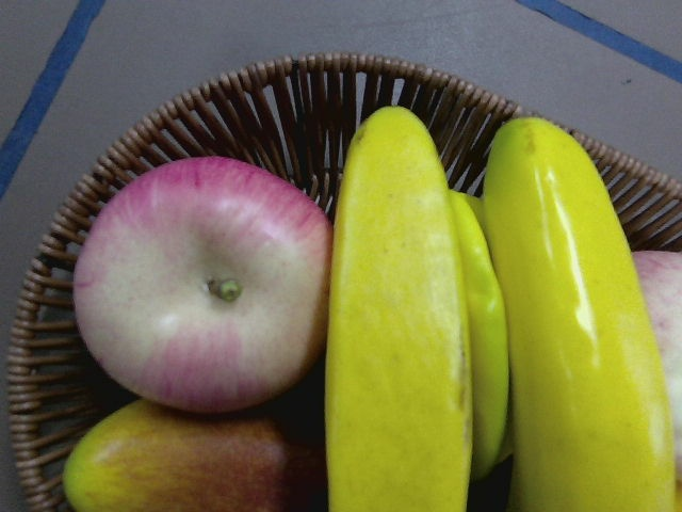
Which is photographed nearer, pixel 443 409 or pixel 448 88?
pixel 443 409

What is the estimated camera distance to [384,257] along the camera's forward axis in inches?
4.96

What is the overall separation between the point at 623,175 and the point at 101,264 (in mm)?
188

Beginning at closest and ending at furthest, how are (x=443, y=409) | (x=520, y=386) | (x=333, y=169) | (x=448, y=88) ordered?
(x=443, y=409) → (x=520, y=386) → (x=448, y=88) → (x=333, y=169)

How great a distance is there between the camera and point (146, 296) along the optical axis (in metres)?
0.131

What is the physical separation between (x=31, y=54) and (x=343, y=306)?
188 mm

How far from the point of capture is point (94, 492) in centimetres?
14.5

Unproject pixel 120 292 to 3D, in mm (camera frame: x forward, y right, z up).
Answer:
(133, -60, -10)

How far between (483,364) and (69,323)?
0.141 metres

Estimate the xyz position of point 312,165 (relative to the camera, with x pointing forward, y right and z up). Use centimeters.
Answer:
(20.6, -1.2, 3.7)

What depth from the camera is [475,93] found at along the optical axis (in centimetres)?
18.5

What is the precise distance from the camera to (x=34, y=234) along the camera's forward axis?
206mm

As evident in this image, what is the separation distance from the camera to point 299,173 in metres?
0.207

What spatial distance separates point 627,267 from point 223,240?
0.381ft

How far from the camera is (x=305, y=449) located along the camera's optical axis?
0.488ft

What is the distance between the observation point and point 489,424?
142mm

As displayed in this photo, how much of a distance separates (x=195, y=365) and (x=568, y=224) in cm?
11.2

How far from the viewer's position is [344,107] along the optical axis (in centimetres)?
19.0

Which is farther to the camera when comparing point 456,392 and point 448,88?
point 448,88

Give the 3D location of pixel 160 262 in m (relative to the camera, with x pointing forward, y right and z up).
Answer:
(0.131, -0.048, -0.002)

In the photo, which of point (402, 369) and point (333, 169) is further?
point (333, 169)

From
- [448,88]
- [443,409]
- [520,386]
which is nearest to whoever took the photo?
[443,409]

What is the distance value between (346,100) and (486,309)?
3.77 inches
